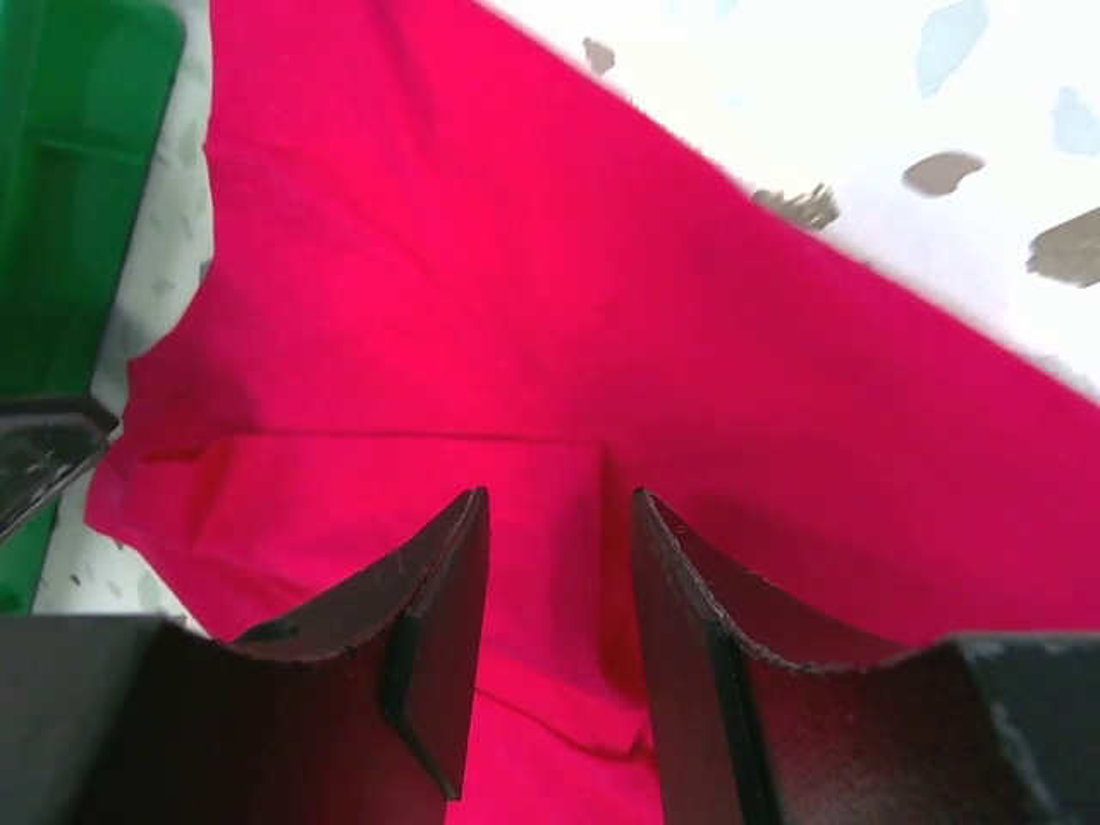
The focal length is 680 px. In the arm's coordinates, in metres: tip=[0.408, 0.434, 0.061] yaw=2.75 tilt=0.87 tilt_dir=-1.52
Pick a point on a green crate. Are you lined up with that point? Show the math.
Green crate: at (86, 64)
Going straight down, the gripper lands at: (623, 474)
Gap right in the picture ~ -0.167 m
Gap up in the picture ~ 0.124 m
Picture right, in the arm's axes = (cos(yaw), sin(yaw)) = (cos(2.75), sin(2.75)) = (-0.924, 0.382)
Picture up, in the arm's axes = (-sin(yaw), cos(yaw)) = (-0.382, -0.924)
Move = gap right * picture right + gap up * picture up = -0.167 * (-0.924, 0.382) + 0.124 * (-0.382, -0.924) = (0.107, -0.178) m
Target = tip + move = (0.408, 0.434) + (0.107, -0.178) = (0.515, 0.256) m
Length of the move = sqrt(0.107**2 + (-0.178)**2) = 0.208 m
Lined up (within 0.02 m)? 0.208 >= 0.02, so no
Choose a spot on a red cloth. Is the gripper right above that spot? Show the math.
Red cloth: at (478, 279)
Going straight down, the gripper lands at: (623, 474)
Gap right in the picture ~ -0.041 m
Gap up in the picture ~ 0.053 m
Picture right, in the arm's axes = (cos(yaw), sin(yaw)) = (cos(2.75), sin(2.75)) = (-0.924, 0.382)
Picture up, in the arm's axes = (-sin(yaw), cos(yaw)) = (-0.382, -0.924)
Move = gap right * picture right + gap up * picture up = -0.041 * (-0.924, 0.382) + 0.053 * (-0.382, -0.924) = (0.018, -0.065) m
Target = tip + move = (0.408, 0.434) + (0.018, -0.065) = (0.426, 0.369) m
Length of the move = sqrt(0.018**2 + (-0.065)**2) = 0.067 m
Lined up (within 0.02 m)? 0.067 >= 0.02, so no
